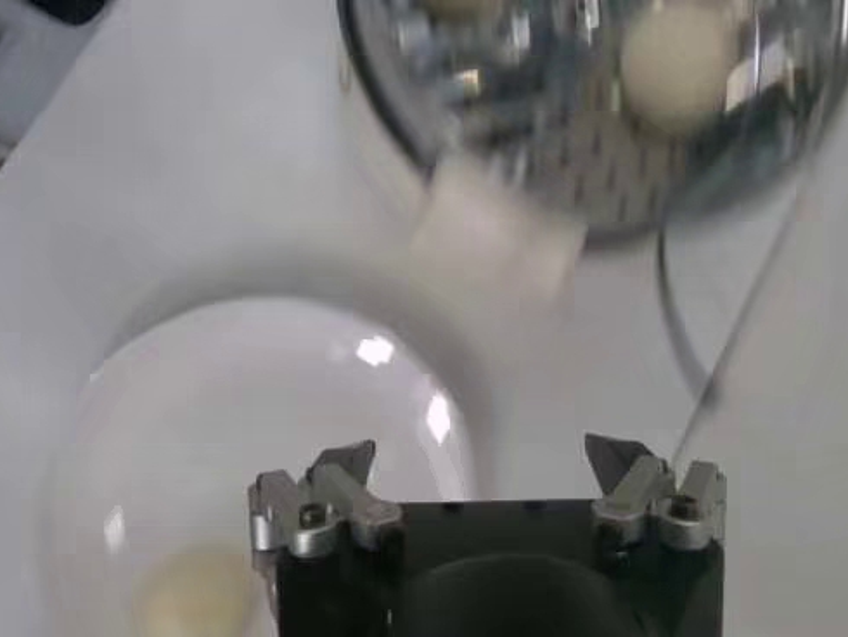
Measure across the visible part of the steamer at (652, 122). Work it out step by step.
True size ≈ 25.2 cm
Edge pixels: (381, 122), (828, 122)
Apparent size = 828 - 381 = 447 px
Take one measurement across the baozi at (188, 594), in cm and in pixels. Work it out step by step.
True size ≈ 7.7 cm
Edge pixels: (142, 594), (251, 594)
Apparent size = 251 - 142 = 109 px
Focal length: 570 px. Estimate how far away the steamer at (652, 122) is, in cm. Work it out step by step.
Distance from the camera = focal length · true size / apparent size = 570 · 25.2 / 447 = 32.1 cm
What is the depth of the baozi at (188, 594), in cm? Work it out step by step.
Distance from the camera = focal length · true size / apparent size = 570 · 7.7 / 109 = 40.3 cm
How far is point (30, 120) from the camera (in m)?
0.835
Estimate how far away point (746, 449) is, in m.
0.557
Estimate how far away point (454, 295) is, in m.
0.487
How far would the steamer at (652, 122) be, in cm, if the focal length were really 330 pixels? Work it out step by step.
Distance from the camera = focal length · true size / apparent size = 330 · 25.2 / 447 = 18.6 cm
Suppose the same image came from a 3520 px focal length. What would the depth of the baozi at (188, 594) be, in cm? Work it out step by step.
Distance from the camera = focal length · true size / apparent size = 3520 · 7.7 / 109 = 248.7 cm
